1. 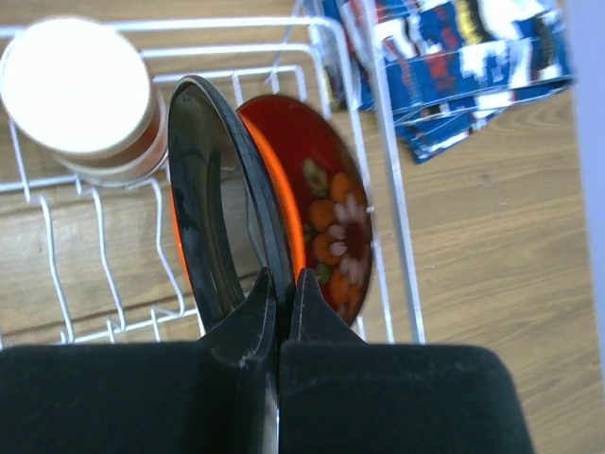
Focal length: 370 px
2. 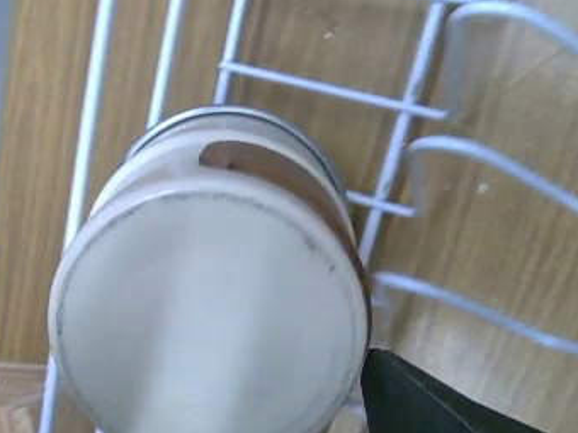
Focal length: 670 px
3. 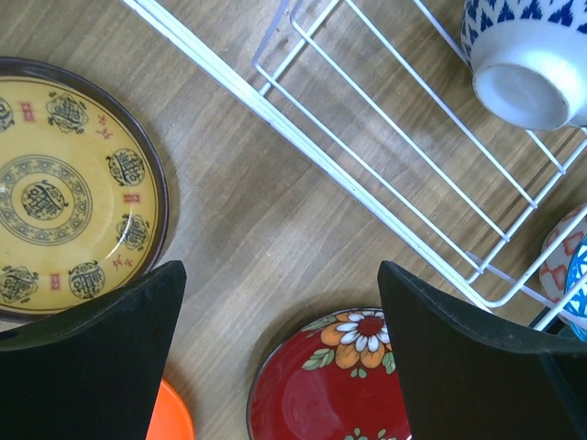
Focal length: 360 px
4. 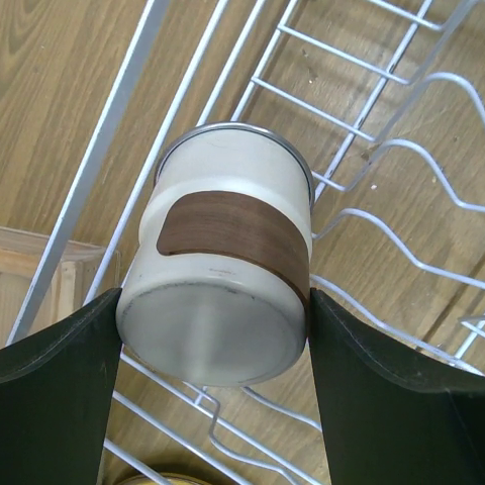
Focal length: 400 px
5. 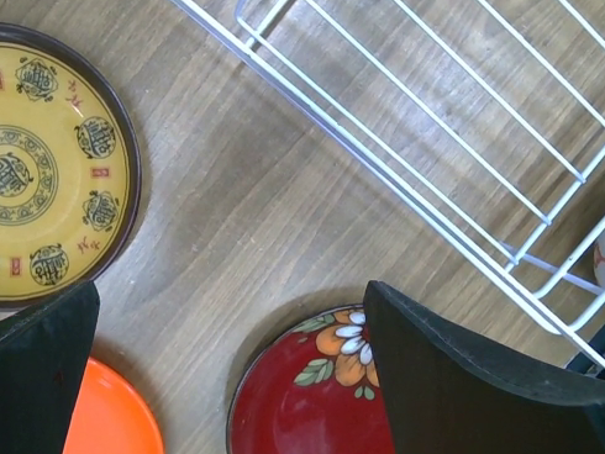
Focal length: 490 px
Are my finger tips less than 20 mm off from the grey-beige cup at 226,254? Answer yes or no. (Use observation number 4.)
No
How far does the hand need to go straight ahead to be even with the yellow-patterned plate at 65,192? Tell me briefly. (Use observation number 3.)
About 72 mm along the axis.
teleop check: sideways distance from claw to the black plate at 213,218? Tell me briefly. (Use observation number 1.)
Around 42 mm left.
